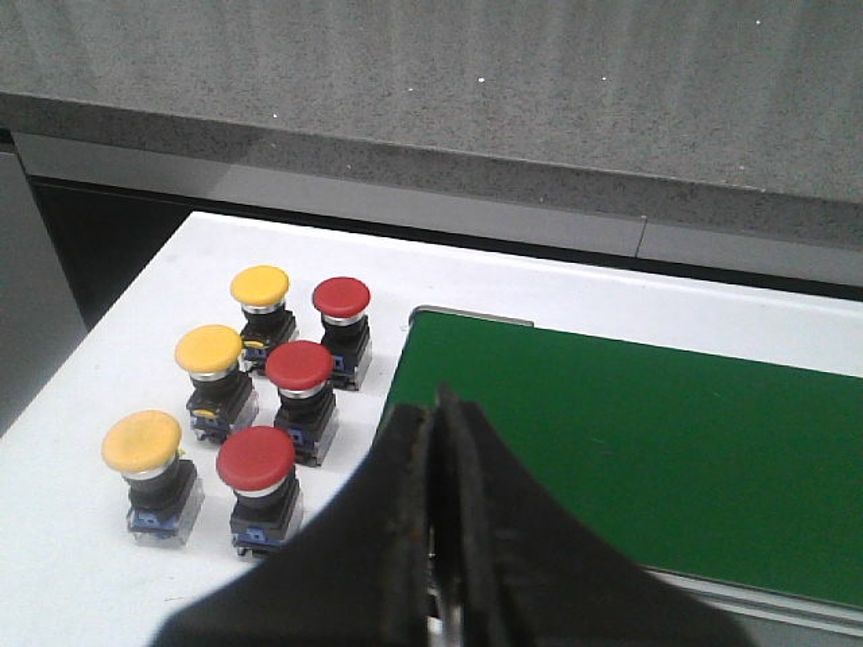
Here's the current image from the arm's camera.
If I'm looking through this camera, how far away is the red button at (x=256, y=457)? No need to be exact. Around 13 inches
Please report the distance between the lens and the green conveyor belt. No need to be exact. Around 14 inches
